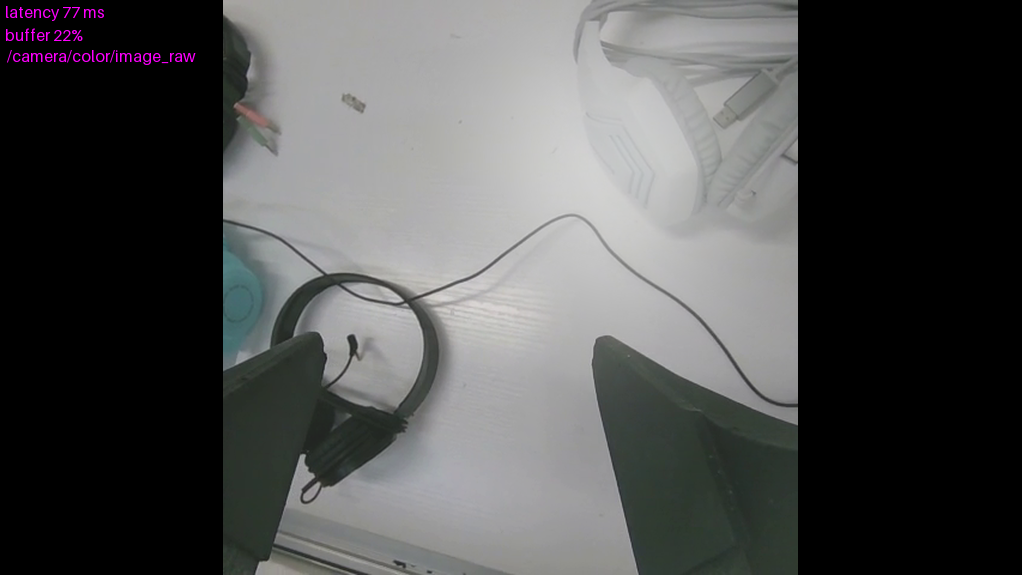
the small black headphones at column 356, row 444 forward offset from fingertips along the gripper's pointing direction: 5 cm
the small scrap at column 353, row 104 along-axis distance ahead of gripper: 34 cm
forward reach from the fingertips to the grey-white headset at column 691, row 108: 18 cm
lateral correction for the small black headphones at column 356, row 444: left
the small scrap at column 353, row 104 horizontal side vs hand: left
